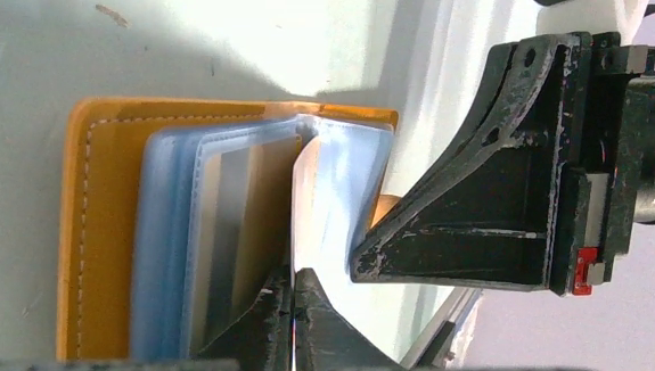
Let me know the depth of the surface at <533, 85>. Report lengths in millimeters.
189 millimeters

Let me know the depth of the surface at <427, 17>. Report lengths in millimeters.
247 millimeters

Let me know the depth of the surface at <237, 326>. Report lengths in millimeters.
95 millimeters

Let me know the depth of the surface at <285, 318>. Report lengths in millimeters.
102 millimeters

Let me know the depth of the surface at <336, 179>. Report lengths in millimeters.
178 millimeters

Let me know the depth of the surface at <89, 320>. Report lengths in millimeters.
92 millimeters

